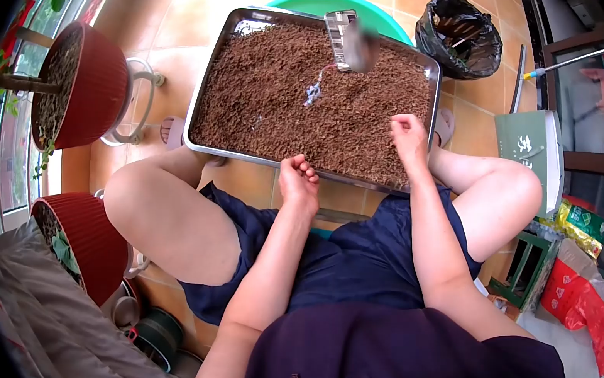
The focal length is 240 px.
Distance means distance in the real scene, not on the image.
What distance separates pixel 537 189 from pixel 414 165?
0.264 m

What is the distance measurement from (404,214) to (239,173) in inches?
19.81

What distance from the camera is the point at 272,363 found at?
0.218m

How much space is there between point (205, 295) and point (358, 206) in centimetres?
55.7

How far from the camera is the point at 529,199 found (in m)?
0.283

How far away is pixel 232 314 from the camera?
0.323m

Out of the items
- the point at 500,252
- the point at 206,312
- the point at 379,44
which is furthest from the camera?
the point at 500,252

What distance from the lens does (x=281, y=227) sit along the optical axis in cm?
38.3

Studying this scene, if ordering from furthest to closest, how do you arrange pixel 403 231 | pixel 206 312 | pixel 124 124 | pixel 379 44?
pixel 124 124 → pixel 379 44 → pixel 403 231 → pixel 206 312

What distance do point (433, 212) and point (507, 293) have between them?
2.572ft

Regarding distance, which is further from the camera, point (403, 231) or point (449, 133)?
point (449, 133)

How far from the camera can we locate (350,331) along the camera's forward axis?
23.6cm

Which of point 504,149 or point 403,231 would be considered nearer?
point 403,231

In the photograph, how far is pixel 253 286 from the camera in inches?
13.57

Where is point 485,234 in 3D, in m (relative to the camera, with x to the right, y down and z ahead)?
(0.328, 0.085, 0.330)

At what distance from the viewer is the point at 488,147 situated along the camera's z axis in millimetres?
745

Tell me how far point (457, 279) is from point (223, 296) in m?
0.373

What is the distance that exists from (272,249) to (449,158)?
0.479 metres

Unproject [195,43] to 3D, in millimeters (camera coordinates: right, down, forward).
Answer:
(-397, -509, 673)

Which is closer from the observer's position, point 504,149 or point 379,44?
point 379,44

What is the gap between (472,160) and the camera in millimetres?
438

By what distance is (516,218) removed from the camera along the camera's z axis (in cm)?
29.4

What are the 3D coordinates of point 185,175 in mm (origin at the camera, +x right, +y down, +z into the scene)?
(-213, -24, 397)
